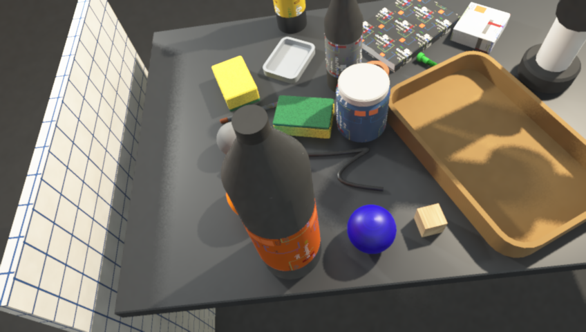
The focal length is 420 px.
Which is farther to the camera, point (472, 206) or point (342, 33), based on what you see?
point (342, 33)

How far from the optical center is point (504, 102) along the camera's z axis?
27.26 inches

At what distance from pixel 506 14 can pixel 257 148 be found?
2.110ft

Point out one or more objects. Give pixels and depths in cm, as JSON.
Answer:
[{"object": "box", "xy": [479, 27], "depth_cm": 75.1}, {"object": "block", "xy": [430, 220], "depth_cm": 57.2}, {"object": "bolt", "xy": [425, 59], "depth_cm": 74.7}, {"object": "bottle", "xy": [273, 194], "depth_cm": 37.6}]

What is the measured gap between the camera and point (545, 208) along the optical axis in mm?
593

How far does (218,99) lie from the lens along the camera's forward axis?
767 mm

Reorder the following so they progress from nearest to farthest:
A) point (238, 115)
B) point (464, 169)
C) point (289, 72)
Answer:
point (238, 115), point (464, 169), point (289, 72)

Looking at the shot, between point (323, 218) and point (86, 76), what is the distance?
46.8 centimetres

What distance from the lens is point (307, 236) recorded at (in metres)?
0.482

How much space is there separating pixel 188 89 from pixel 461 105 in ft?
1.601

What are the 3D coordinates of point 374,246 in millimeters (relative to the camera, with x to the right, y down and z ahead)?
(107, 105, 545)

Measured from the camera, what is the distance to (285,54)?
802 millimetres

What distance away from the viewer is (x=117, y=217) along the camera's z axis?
757 millimetres

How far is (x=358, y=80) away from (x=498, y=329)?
97.7 centimetres

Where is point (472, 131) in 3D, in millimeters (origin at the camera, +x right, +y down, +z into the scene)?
(288, -56, 671)

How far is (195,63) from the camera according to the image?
0.821 meters

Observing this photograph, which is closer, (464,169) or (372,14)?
(464,169)

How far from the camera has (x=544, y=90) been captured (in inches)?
27.09
